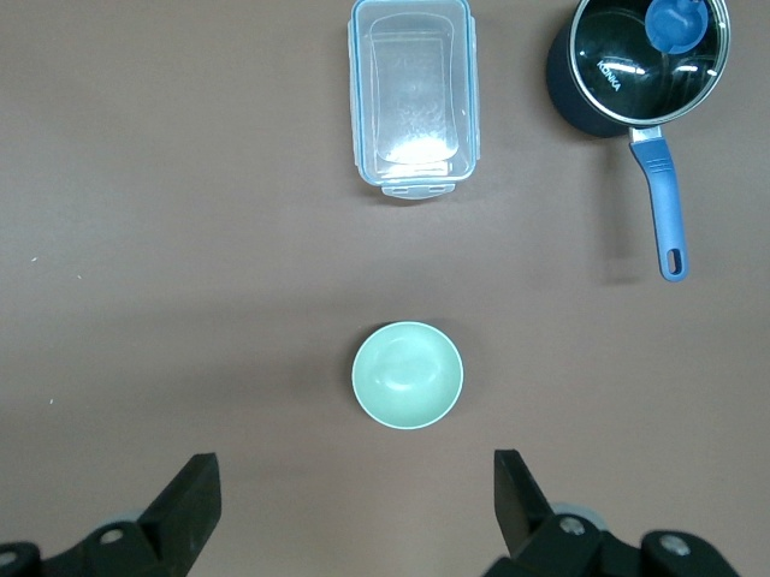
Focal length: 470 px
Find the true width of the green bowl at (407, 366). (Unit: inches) Around 5.4 inches.
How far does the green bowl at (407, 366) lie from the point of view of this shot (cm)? Around 60.7 centimetres.
